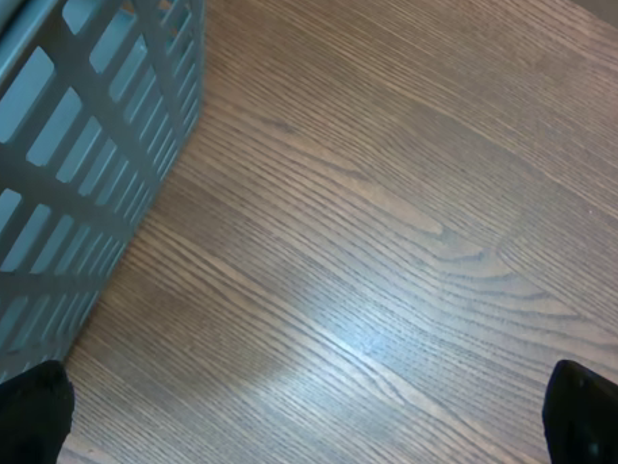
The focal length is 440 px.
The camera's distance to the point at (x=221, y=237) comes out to 0.342 metres.
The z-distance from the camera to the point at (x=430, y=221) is 0.365 metres.
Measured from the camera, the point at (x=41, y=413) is 0.080 metres away.
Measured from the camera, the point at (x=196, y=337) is 0.328 metres away.
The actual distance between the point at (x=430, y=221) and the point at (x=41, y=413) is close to 0.325 metres.
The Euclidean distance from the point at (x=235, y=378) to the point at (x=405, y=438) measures 0.136 metres.
